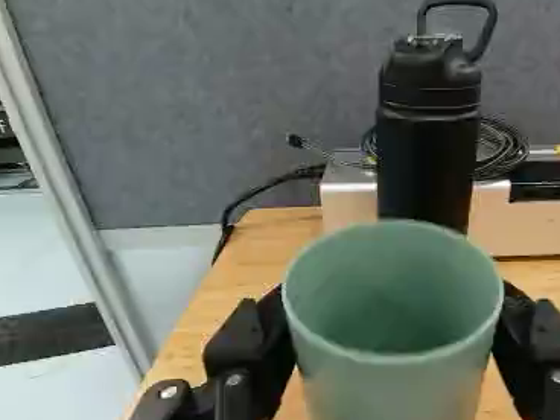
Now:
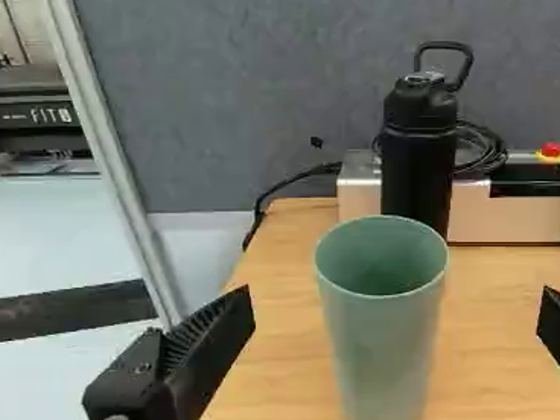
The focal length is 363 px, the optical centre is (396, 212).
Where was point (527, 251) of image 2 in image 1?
[553, 267]
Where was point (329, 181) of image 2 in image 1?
[311, 187]
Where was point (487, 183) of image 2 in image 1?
[507, 184]
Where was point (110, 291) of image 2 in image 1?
[76, 313]
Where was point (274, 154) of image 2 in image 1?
[246, 157]
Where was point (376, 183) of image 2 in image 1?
[370, 188]
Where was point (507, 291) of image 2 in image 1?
hidden
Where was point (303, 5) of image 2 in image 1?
out of view
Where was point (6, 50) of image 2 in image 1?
out of view
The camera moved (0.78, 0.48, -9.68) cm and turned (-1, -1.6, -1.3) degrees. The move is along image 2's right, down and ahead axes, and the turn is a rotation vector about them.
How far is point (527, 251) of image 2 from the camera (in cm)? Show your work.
Match in image 1: (553, 267)
Lens distortion: small
With the camera's turn undone = (553, 267) rotated by (1, 1.6, 1.3) degrees = (564, 265)
Shift in x = 564 - 527 = 37 px
Pixels from centre = 564 - 396 = 168 px
Depth = (focal length · move right - pixels from centre · move ahead) / shift = (363 · 0.78 - 168 · (-9.68)) / 37 = (283.14 - (-1626.24)) / 37 = 1909.38 / 37 = 51.6 cm
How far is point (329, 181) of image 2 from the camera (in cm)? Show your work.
Match in image 1: (311, 187)
Lens distortion: small
With the camera's turn undone = (311, 187) rotated by (1, 1.6, 1.3) degrees = (322, 179)
Shift in x = 322 - 329 = -7 px, too small to triangulate
Depth ≈ 68.1 cm
